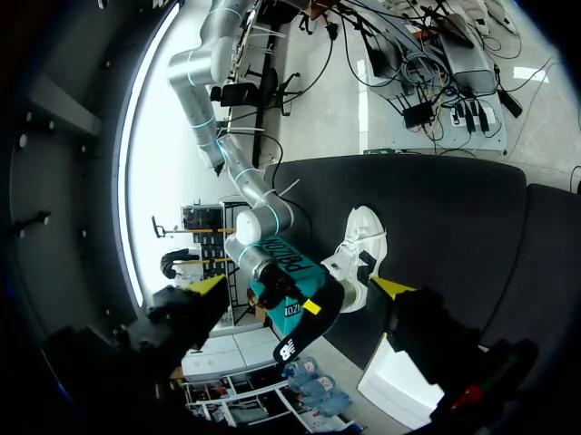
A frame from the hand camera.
Q1. How far does the point at (x=301, y=285) lie from the point of view of this shot?
A1. From where the picture was taken, the point at (x=301, y=285) is about 0.614 metres away.

Q2. How far does the point at (x=411, y=83) lie from the point of view of this shot?
A2. From where the picture was taken, the point at (x=411, y=83) is about 0.751 metres away.

Q3. How far does the point at (x=372, y=208) lie from the point of view of this shot?
A3. From where the picture was taken, the point at (x=372, y=208) is about 0.486 metres away.

Q4. How far does the point at (x=196, y=277) lie from the point of view of this shot?
A4. From where the picture was taken, the point at (x=196, y=277) is about 3.082 metres away.

